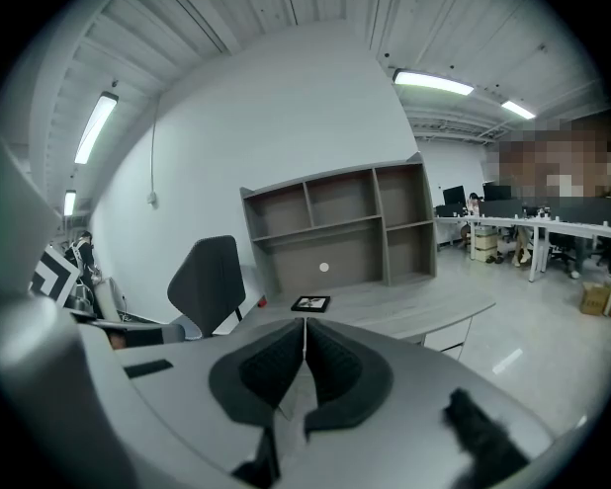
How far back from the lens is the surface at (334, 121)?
About 67.3 cm
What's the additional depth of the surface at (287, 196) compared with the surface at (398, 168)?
About 18.3 cm
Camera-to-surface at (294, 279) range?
About 84.0 cm
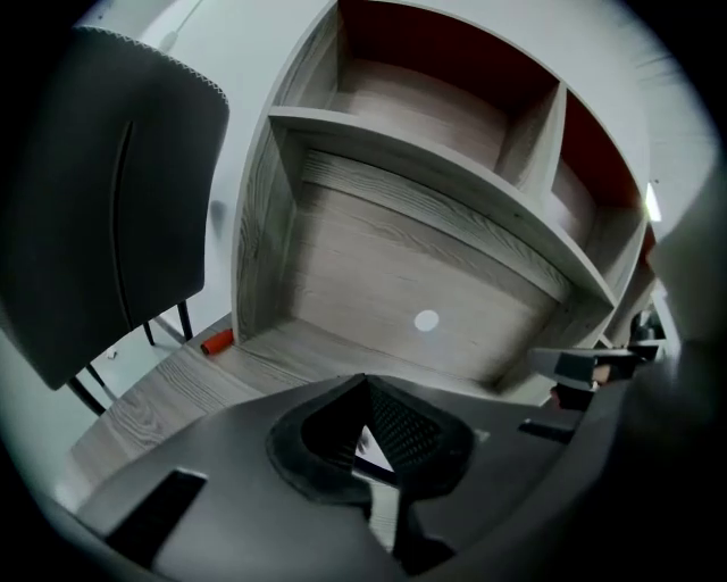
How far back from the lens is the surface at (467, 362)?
About 35.7 cm
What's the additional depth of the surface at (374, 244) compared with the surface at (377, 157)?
About 10.3 cm
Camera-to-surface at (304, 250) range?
About 31.0 cm
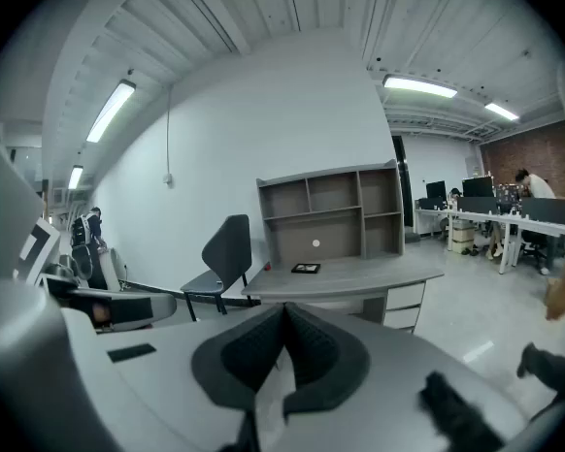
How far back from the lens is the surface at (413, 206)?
About 285.1 cm
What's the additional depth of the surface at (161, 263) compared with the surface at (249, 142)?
About 41.7 cm
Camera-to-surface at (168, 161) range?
About 124.0 cm
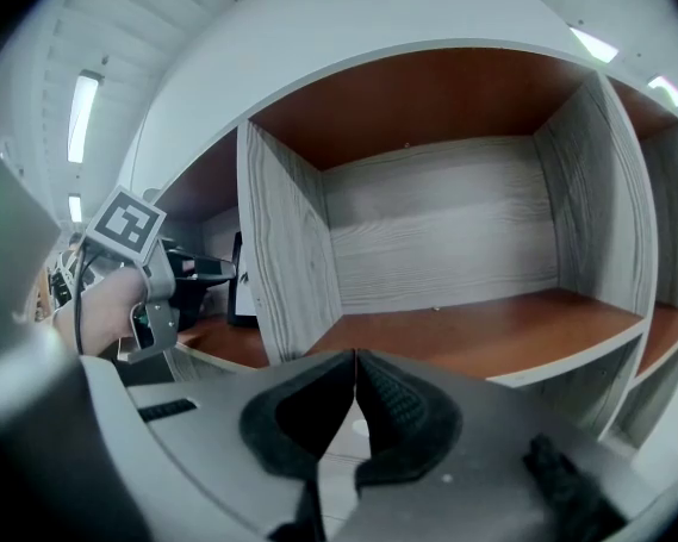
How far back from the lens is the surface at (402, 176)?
About 19.4 cm
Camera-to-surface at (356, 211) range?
About 22.2 cm
